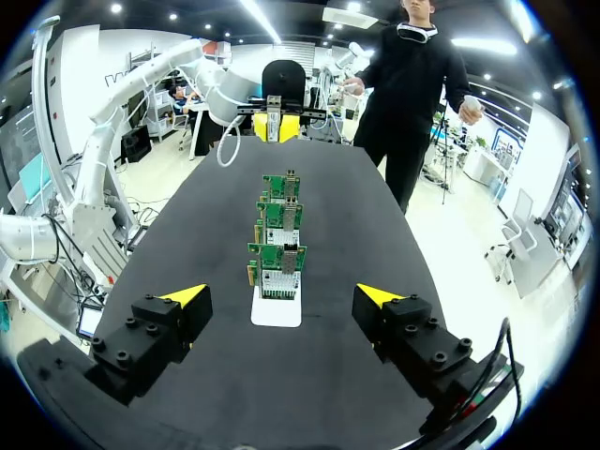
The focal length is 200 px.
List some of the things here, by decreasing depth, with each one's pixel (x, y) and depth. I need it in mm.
white rack: [158, 102], 2713 mm
white office chair: [180, 121], 2579 mm
white office chair: [430, 154], 2459 mm
computer monitor: [136, 119], 2414 mm
white desk: [454, 152], 2050 mm
white desk: [201, 107], 2019 mm
green circuit board: [279, 187], 333 mm
green circuit board: [274, 216], 277 mm
green circuit board: [271, 256], 221 mm

